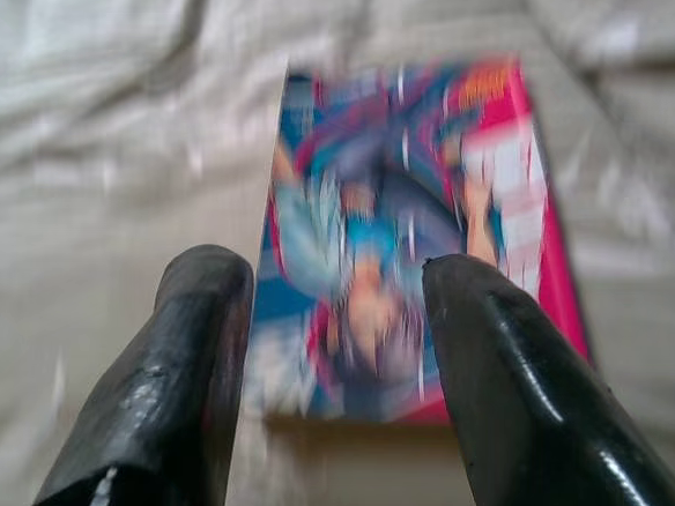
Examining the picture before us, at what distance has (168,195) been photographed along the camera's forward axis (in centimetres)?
26.8

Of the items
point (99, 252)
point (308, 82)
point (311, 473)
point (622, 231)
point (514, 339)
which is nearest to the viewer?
point (514, 339)

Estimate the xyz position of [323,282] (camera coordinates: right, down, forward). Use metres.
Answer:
(-0.007, 0.014, 0.222)

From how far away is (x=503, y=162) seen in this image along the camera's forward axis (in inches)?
9.67

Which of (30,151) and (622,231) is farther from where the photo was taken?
(30,151)

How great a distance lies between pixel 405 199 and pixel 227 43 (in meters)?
0.20

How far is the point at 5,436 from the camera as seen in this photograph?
209 mm

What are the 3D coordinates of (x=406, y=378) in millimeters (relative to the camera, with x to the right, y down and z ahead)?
(29, 53, 196)

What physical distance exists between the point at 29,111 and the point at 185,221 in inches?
6.61

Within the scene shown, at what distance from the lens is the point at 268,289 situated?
0.22m

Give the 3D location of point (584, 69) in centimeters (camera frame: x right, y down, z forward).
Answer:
(14.2, -10.6, 26.6)

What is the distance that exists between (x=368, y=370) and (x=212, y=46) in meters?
0.27

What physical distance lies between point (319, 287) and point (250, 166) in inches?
3.69

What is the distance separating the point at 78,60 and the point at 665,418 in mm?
418

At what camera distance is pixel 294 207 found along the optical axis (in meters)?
0.25

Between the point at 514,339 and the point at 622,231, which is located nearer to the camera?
the point at 514,339

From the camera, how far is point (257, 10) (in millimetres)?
347

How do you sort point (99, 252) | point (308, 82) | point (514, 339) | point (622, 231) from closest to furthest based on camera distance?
point (514, 339), point (622, 231), point (99, 252), point (308, 82)

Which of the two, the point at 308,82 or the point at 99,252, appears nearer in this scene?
the point at 99,252

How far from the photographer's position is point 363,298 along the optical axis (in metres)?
0.21

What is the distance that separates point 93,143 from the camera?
0.970ft

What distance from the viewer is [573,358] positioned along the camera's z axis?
0.06 meters

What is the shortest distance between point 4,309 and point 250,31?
245 millimetres
